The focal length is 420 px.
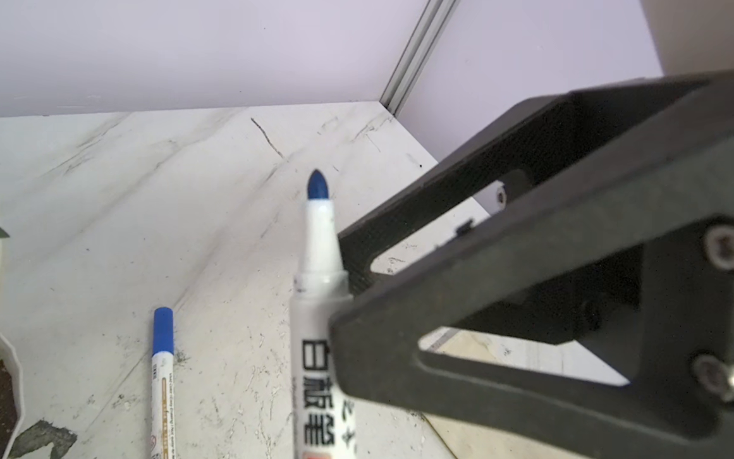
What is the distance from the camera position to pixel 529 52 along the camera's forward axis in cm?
63.4

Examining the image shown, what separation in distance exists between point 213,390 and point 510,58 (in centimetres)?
58.5

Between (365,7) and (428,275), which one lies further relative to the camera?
(365,7)

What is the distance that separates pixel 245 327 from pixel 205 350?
38mm

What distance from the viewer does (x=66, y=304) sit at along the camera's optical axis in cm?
27.1

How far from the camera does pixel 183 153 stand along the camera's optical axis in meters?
0.424

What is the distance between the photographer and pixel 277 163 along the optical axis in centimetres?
48.8

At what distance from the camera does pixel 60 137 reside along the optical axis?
36.3 cm

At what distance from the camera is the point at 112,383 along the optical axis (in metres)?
0.252

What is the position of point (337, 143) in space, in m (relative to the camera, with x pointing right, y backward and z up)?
(-0.042, -0.578, 0.105)

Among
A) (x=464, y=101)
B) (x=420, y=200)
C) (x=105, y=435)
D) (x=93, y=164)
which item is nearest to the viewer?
(x=420, y=200)

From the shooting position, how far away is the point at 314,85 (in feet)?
2.081

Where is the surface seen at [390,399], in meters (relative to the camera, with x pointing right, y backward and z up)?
(0.004, -0.078, -0.029)

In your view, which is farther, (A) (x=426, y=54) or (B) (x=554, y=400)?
(A) (x=426, y=54)

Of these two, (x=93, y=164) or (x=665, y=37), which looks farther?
(x=93, y=164)

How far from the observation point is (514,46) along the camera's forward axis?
64.5cm

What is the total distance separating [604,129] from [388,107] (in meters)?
0.692

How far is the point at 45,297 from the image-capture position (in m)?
0.267

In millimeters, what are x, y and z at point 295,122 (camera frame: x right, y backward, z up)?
(-96, -564, 130)

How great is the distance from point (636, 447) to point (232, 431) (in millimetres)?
252

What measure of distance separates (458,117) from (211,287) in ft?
1.695

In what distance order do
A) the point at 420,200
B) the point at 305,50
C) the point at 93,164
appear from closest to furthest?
the point at 420,200
the point at 93,164
the point at 305,50

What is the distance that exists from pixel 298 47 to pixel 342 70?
104mm
